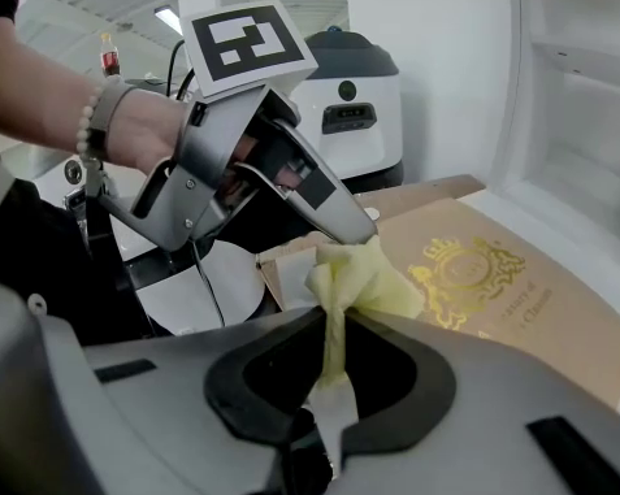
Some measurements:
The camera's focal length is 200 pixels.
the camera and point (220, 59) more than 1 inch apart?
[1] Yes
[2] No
1
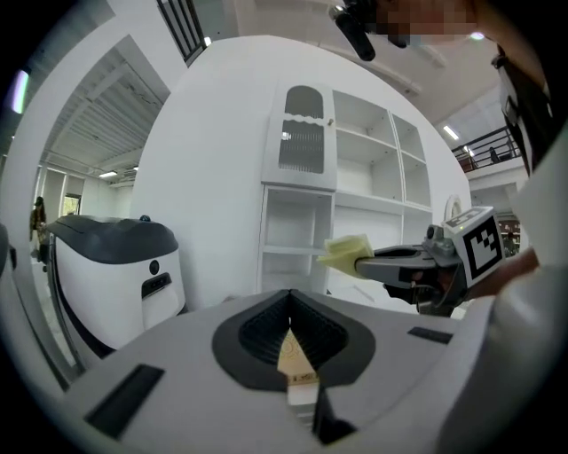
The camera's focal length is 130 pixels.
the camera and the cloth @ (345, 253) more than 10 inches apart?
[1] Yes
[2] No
2
